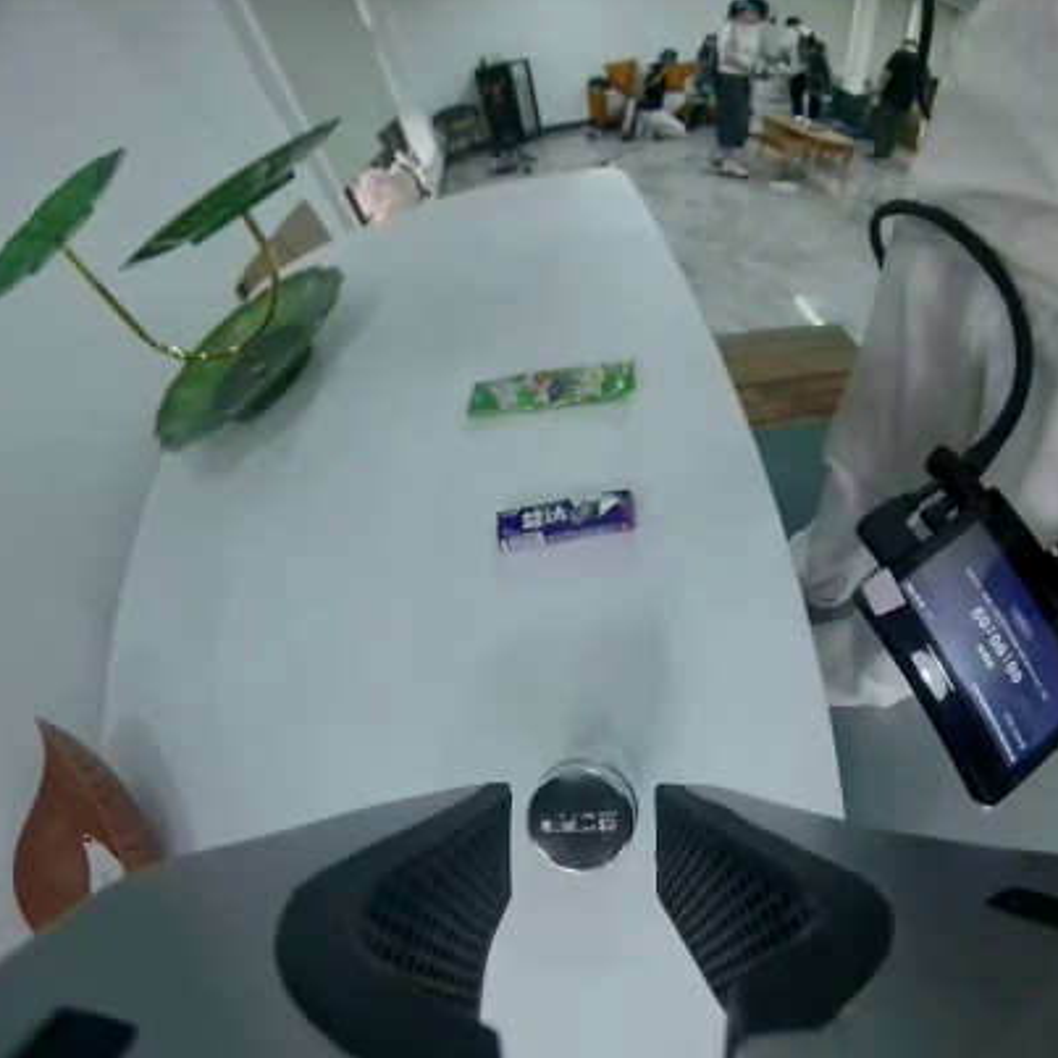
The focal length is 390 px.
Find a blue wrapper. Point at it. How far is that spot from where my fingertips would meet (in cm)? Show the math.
Where the fingertips would meet: pixel (613, 773), depth ≈ 11.0 cm
Blue wrapper: pixel (565, 518), depth ≈ 21.0 cm
Forward = object depth − fingertip depth = 21.0 − 11.0 = 10.0 cm
Right of the fingertips ≈ -1.9 cm
Down from the fingertips ≈ -9.3 cm
Total distance = √(forward² + right² + down²) = √(10.0² + (-1.9)² + (-9.3)²) = 13.8 cm
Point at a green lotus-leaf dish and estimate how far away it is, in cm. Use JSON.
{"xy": [242, 374], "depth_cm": 30.8}
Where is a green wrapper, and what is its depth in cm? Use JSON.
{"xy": [550, 389], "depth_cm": 24.5}
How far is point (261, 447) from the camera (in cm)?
28.4
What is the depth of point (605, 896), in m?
0.160
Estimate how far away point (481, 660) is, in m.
0.202
